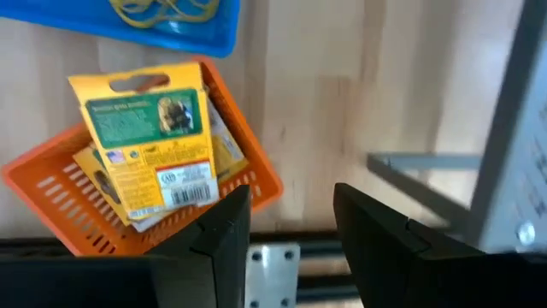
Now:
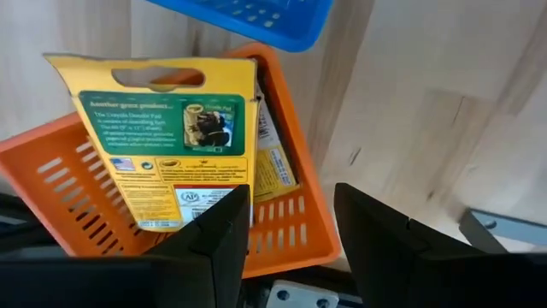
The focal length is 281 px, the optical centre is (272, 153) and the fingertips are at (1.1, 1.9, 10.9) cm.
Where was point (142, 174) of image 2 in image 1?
[130, 163]
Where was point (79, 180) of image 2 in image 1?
[70, 193]
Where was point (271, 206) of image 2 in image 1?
[231, 184]
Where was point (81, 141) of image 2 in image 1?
[67, 162]
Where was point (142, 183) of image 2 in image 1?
[131, 171]
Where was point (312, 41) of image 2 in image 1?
[231, 47]
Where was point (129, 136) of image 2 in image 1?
[121, 131]
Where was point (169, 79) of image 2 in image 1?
[145, 86]
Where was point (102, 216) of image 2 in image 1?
[93, 221]
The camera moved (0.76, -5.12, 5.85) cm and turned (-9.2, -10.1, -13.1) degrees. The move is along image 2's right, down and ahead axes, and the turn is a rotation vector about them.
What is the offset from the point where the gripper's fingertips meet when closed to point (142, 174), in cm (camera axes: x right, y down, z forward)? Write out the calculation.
Same point in image 1: (130, 163)
Lens distortion: small
With the camera's turn undone = (130, 163) rotated by (9.2, 10.1, 13.1) degrees = (192, 93)
Shift in y = 93 - 174 = -81 px
Pixels from centre = 93 - 153 = -60 px
Depth = (focal length * move down - pixels from centre * move ahead) / shift = (281 * (-5.12) - (-60) * 5.85) / (-81) = (-1438.72 - (-351)) / (-81) = -1087.72 / (-81) = 13.4 cm
Right of the camera = (x - centre x) * depth / focal length = (142 - 272) * 13.4 / 281 = -6.2 cm
Down from the camera = (y - centre y) * depth / focal length = (174 - 153) * 13.4 / 281 = 1.0 cm
Offset = (right, down, depth) - fingertips = (-6.2, 1.0, 13.4) - (1.1, 1.9, 10.9) = (-7.3, -0.9, 2.5) cm
Between the fingers? no
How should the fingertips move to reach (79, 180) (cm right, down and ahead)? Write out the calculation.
Same point in image 1: (70, 193)
Lens distortion: small
With the camera's turn undone = (70, 193) rotated by (9.2, 10.1, 13.1) degrees = (138, 109)
Shift in y = 109 - 180 = -71 px
Pixels from centre = 109 - 153 = -44 px
Depth = (focal length * move down - pixels from centre * move ahead) / shift = (281 * (-5.12) - (-44) * 5.85) / (-71) = (-1438.72 - (-257.4)) / (-71) = -1181.32 / (-71) = 16.6 cm
Right of the camera ≈ -11.6 cm
Down from the camera ≈ 1.6 cm
Offset = (right, down, depth) - fingertips = (-11.6, 1.6, 16.6) - (1.1, 1.9, 10.9) = (-12.7, -0.3, 5.7) cm
Between the fingers? no
